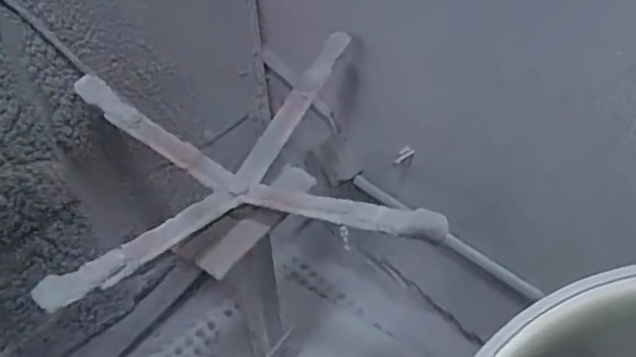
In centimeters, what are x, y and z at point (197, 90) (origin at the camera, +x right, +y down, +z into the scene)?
(-29.7, -21.5, 146.2)

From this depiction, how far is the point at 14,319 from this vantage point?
124.3 cm

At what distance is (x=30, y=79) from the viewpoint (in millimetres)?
1025

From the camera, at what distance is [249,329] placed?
4.877 ft

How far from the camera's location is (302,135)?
1.501m

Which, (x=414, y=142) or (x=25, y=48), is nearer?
(x=25, y=48)

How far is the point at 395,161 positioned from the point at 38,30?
730 millimetres

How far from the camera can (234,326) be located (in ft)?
4.977

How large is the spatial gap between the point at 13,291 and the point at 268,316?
59.2cm

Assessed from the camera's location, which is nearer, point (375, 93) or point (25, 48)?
point (25, 48)

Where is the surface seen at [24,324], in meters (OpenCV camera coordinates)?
(-0.634, 0.315, 1.271)

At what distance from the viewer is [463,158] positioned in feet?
4.104

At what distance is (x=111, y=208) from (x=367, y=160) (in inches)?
22.54

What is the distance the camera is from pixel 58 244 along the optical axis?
1234 mm

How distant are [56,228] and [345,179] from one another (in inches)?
25.06

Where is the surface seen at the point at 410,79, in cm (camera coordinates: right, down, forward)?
(18.6, -20.0, 123.1)

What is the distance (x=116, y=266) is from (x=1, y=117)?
0.437 meters

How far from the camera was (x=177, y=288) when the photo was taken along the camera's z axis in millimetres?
1541

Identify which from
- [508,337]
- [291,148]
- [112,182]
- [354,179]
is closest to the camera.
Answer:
[508,337]

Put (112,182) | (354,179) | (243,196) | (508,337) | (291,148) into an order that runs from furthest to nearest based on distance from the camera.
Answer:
(291,148), (354,179), (112,182), (243,196), (508,337)

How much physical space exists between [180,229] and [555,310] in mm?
553

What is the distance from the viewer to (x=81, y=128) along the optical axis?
1155 mm

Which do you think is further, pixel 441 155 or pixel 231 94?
pixel 231 94
